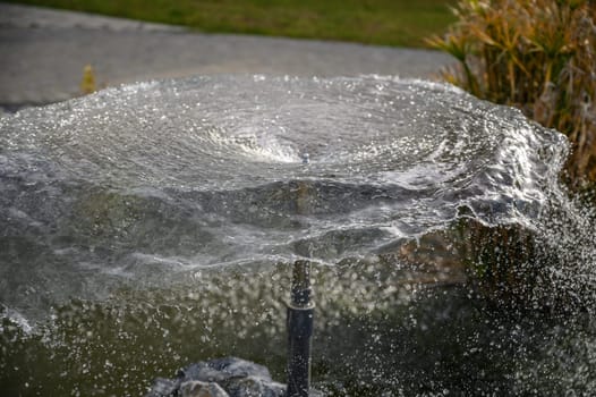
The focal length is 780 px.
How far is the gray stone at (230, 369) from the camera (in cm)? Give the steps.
Edge pixels: (177, 373), (269, 371)
Actual size ≈ 34.6 cm
Apparent size = sqrt((269 - 177)^2 + (373 - 371)^2) = 92 px
Depth = focal length * actual size / apparent size = 780 * 34.6 / 92 = 293.3 cm
